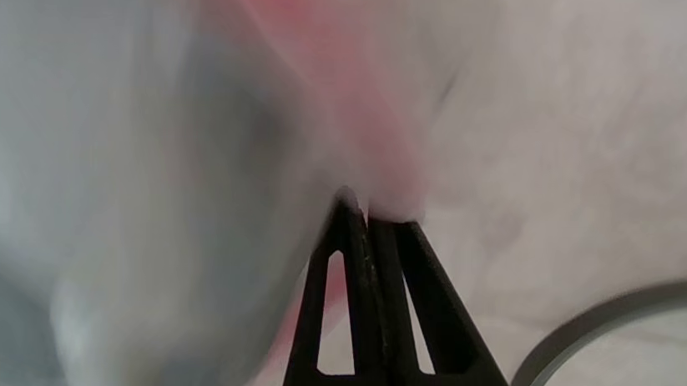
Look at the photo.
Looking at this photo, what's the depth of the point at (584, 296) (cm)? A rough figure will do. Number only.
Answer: 36
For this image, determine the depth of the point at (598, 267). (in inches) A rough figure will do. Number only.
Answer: 14
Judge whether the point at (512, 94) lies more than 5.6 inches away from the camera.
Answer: Yes
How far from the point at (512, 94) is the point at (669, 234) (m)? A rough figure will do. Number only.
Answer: 0.13
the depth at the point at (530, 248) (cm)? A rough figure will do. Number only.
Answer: 35
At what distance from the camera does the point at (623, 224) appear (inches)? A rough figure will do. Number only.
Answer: 13
